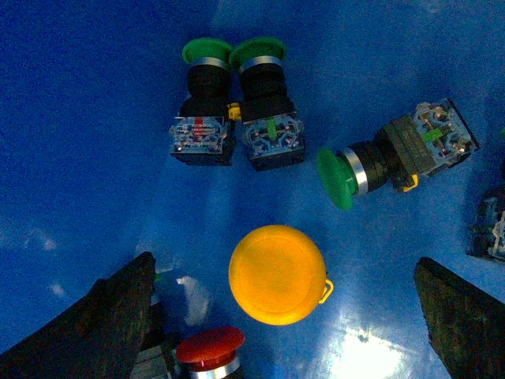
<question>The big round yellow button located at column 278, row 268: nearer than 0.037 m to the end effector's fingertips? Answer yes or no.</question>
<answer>yes</answer>
